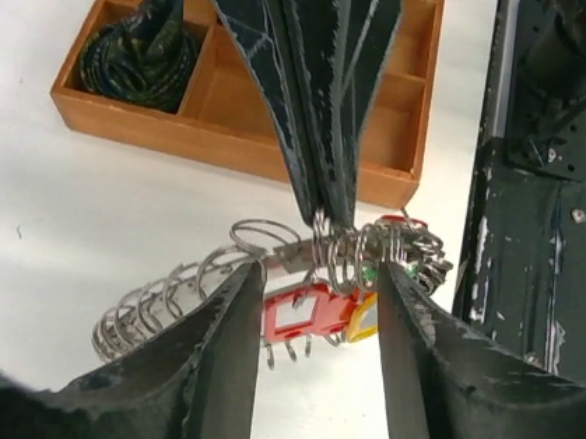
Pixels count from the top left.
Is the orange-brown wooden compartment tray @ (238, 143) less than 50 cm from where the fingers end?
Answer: Yes
